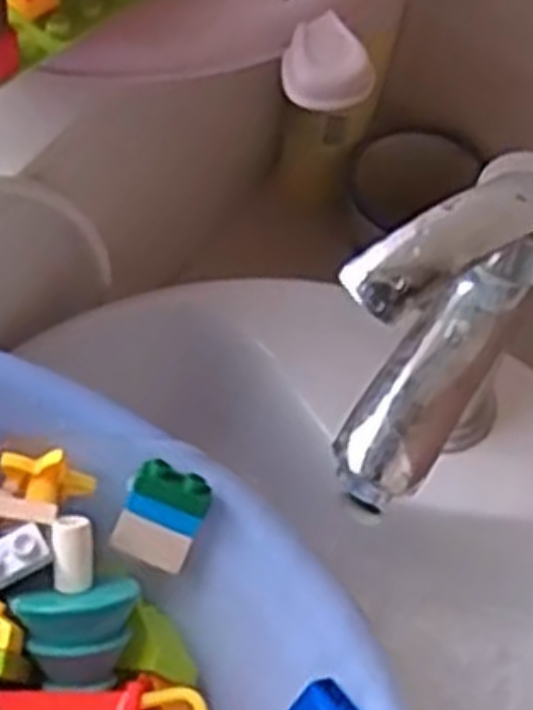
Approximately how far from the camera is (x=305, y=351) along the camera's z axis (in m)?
0.592

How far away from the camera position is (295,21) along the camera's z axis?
44.3 centimetres

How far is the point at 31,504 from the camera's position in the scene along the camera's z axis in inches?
18.45

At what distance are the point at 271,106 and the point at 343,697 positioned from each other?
404mm

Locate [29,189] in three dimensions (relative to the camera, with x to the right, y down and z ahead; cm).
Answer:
(-11.1, -7.7, 51.0)

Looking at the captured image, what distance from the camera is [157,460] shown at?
482 millimetres

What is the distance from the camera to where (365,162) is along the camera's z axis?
2.447 ft

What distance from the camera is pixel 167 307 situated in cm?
59.0

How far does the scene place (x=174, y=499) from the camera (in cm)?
47.9

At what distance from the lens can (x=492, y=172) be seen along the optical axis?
0.450 metres

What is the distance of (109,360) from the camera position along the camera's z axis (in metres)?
0.591

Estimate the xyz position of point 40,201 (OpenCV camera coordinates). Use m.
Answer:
(-0.108, -0.073, 0.521)

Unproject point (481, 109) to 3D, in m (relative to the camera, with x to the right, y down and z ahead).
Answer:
(0.141, -0.164, 0.757)
